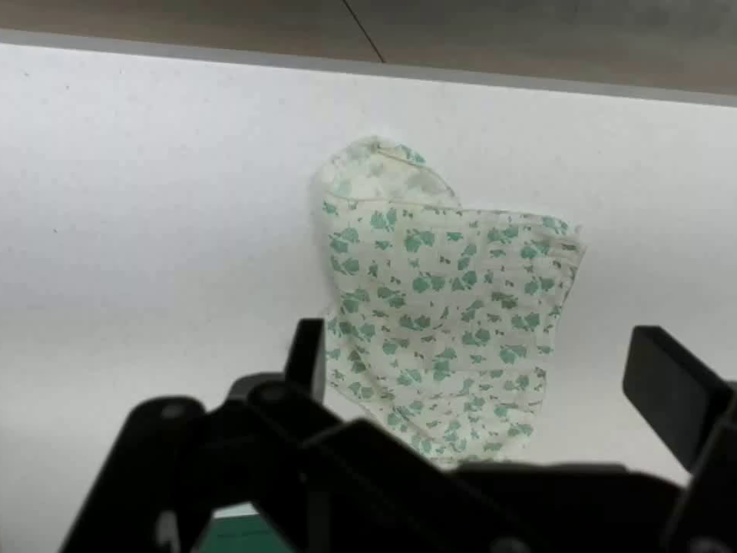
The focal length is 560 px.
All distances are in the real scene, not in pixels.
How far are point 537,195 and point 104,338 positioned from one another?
0.379 m

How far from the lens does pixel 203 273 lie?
45.7 centimetres

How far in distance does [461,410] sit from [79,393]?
35.9 cm

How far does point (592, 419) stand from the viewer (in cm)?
61.6

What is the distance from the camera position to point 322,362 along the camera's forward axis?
5.92 inches

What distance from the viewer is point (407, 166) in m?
0.423

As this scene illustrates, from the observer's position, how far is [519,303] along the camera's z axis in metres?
0.507

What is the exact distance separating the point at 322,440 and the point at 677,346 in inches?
3.86

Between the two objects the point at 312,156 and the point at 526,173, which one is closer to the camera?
the point at 312,156

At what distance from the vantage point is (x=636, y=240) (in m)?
0.491

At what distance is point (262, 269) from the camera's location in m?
0.462

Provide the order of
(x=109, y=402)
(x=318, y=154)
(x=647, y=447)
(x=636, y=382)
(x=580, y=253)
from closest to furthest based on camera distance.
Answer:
(x=636, y=382) → (x=318, y=154) → (x=580, y=253) → (x=109, y=402) → (x=647, y=447)

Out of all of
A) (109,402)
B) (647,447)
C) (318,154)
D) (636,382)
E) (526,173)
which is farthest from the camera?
(647,447)

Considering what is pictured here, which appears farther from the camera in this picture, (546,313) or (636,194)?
(546,313)

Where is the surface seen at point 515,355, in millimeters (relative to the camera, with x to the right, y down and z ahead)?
(142, 77, 541)

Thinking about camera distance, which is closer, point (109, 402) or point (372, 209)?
point (372, 209)

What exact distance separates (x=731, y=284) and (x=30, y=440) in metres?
0.677

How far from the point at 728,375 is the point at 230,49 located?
592 millimetres

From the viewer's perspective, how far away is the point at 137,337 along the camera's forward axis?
1.584 ft

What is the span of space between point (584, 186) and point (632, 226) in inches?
2.54

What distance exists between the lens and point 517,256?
480 millimetres

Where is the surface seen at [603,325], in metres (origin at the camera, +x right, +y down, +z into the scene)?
(0.226, 0.047, 0.541)

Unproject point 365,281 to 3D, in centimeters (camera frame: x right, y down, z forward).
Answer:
(-0.2, 0.4, 46.0)
